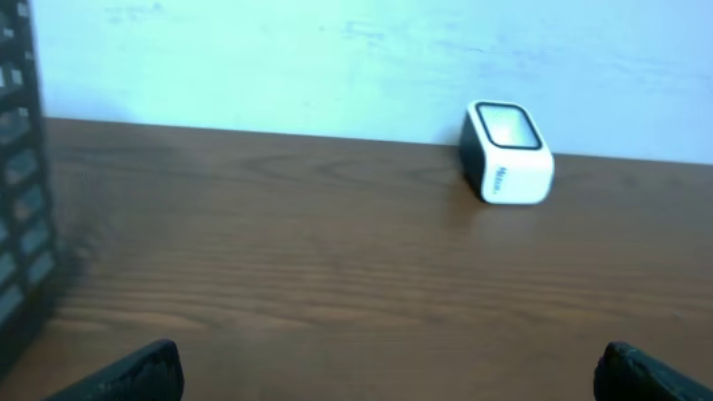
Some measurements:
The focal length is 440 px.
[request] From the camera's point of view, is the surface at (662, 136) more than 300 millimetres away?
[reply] yes
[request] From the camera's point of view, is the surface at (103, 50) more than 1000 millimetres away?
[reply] no
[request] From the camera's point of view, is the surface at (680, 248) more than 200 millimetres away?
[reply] yes
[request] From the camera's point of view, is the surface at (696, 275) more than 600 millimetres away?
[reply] no
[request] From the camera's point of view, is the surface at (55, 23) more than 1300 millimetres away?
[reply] no
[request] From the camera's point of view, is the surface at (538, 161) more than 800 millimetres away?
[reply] no
